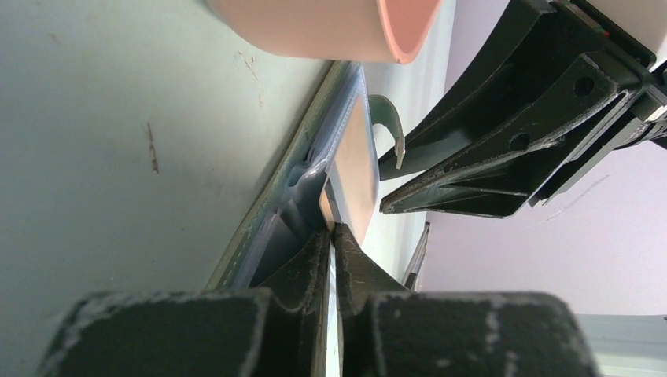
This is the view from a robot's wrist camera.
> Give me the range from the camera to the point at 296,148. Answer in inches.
Maybe 4.6 inches.
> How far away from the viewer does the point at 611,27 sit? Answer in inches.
Roughly 5.5 inches.
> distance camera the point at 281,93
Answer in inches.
About 4.4 inches.
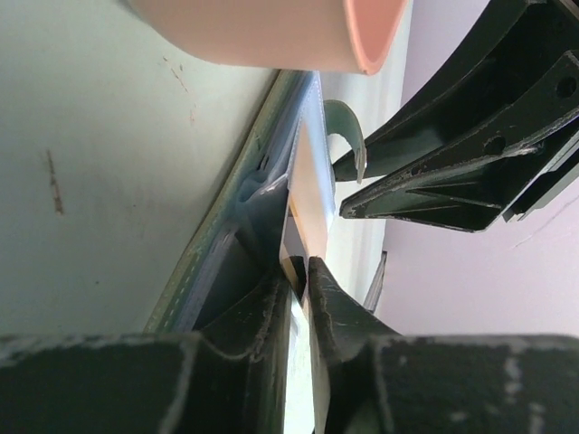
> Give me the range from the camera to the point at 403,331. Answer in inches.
Maybe 31.2 inches.
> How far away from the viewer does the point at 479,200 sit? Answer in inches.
Roughly 7.5 inches.
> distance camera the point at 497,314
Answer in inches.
About 28.2 inches.
